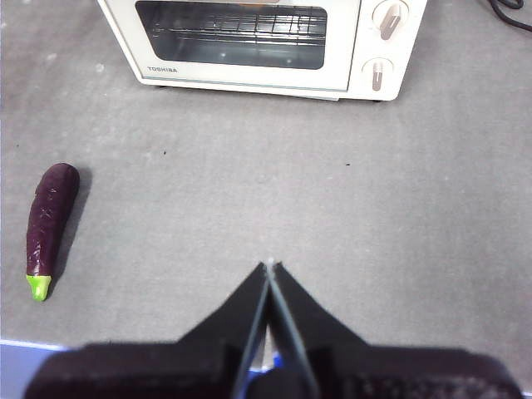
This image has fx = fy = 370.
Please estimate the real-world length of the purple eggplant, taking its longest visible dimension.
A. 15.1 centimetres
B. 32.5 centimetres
A
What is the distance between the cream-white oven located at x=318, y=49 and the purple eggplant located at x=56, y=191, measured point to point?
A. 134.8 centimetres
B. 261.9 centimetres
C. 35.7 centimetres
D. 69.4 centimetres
C
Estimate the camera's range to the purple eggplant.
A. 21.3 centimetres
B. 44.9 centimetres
B
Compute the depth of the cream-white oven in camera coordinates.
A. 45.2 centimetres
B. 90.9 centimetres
A
